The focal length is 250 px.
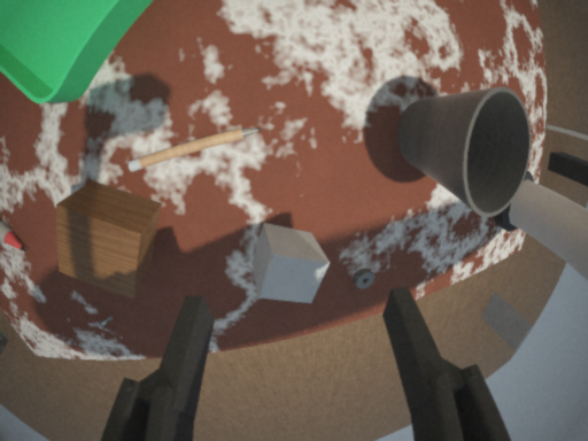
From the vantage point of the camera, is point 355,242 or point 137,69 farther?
point 355,242

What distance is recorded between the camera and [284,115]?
0.17 m

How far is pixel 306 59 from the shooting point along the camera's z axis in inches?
6.07

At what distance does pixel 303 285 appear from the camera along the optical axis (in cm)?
17.2

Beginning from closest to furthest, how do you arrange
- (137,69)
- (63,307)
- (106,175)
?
1. (137,69)
2. (106,175)
3. (63,307)

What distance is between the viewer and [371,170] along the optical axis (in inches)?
7.90

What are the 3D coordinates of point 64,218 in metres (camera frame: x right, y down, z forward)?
(-0.139, -0.001, 0.110)

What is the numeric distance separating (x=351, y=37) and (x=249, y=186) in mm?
139

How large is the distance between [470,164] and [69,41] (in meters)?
0.34

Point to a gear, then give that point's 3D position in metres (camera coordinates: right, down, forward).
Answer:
(363, 278), at (0.068, 0.057, 0.238)

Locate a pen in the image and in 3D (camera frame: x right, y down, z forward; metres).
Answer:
[191,147], at (-0.069, -0.049, 0.156)

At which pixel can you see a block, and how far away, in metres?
[288,264], 0.162 metres

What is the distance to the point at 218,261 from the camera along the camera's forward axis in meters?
0.20

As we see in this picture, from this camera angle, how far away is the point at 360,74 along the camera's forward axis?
16.6 cm

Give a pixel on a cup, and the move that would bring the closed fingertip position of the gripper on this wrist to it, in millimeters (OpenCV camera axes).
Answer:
(490,145), offset (160, -103, 46)

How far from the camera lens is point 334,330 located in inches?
49.06

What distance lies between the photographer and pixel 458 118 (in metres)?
0.12

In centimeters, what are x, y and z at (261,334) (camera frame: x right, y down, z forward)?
(-3.5, 12.2, 25.1)

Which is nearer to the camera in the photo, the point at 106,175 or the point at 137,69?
the point at 137,69

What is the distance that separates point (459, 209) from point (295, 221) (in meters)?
0.19

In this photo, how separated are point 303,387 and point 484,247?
161.2 centimetres
